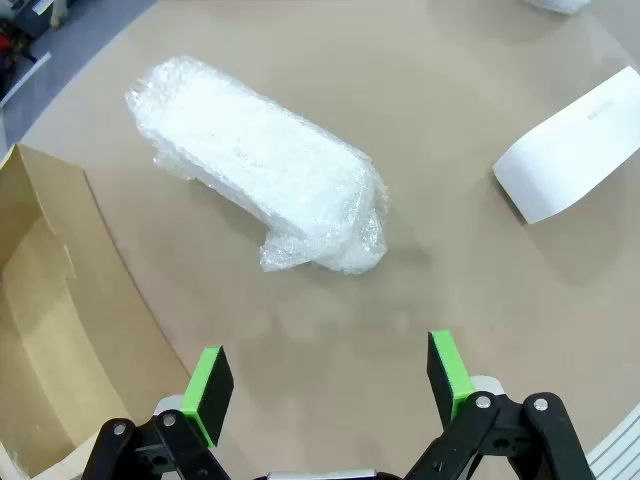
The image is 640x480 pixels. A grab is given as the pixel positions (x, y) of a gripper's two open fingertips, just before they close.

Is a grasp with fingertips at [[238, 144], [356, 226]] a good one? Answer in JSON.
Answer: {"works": false, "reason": "too_narrow"}

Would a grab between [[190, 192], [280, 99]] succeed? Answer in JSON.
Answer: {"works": true}

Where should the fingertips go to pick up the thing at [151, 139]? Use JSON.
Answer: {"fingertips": [[200, 203], [293, 105]]}

